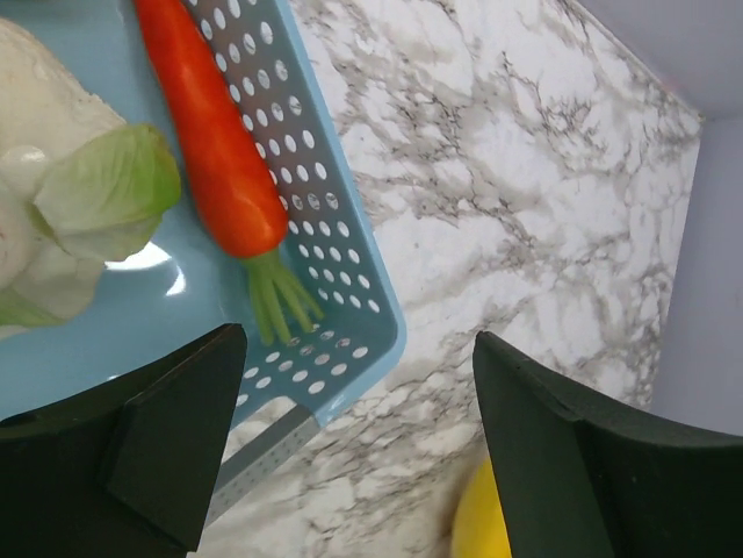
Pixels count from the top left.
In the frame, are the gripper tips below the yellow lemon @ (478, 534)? No.
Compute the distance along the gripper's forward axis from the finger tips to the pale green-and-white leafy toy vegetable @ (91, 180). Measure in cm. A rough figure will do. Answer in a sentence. Along the gripper's pointing direction, the pale green-and-white leafy toy vegetable @ (91, 180) lies ahead of the fingertips by 3 centimetres.
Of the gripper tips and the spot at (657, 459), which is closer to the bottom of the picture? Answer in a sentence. The spot at (657, 459) is nearer the bottom of the picture than the gripper tips.
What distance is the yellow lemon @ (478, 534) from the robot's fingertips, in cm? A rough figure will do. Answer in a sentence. The yellow lemon @ (478, 534) lies roughly 30 centimetres from the fingertips.
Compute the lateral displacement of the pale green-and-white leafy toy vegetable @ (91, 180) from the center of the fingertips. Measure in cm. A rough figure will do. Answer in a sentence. The lateral offset of the pale green-and-white leafy toy vegetable @ (91, 180) from the gripper fingertips is 8 centimetres left.
